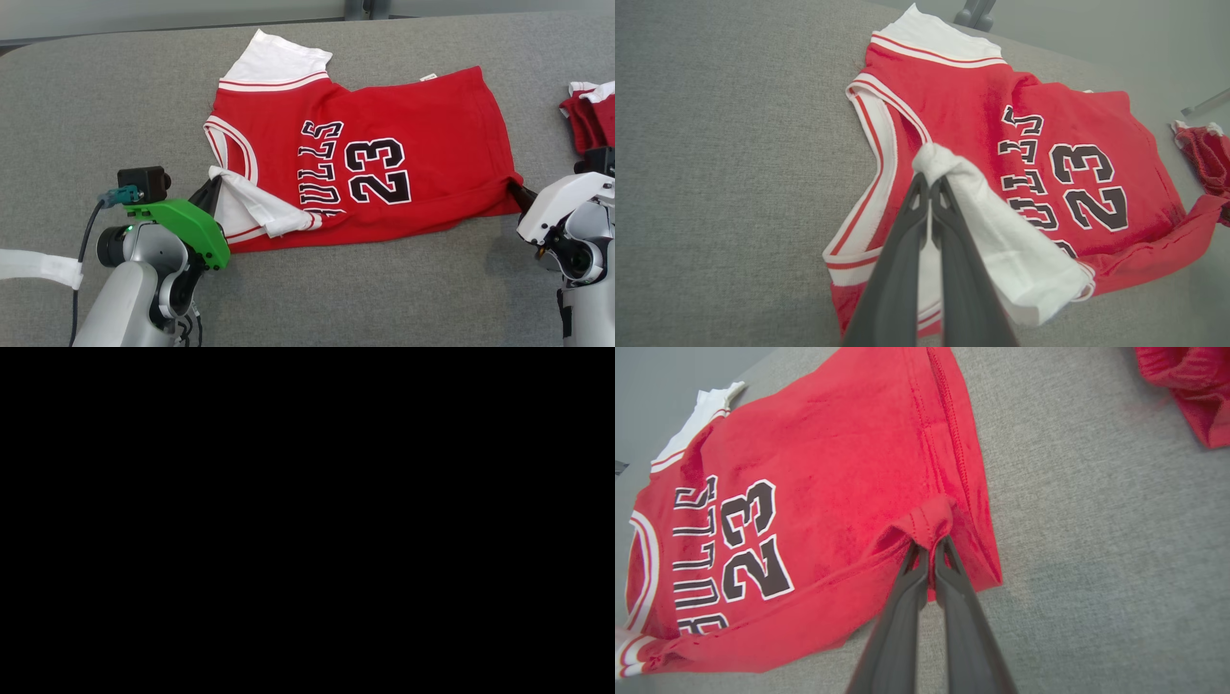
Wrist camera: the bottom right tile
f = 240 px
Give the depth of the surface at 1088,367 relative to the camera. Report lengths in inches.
5.4 in.
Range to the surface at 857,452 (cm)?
That's 17.1 cm.
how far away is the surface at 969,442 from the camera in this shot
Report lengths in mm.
148 mm from the camera.
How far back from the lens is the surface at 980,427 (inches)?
About 5.9 in from the camera.
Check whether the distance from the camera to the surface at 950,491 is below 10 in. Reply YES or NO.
YES
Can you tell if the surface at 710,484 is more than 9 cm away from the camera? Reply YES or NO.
YES
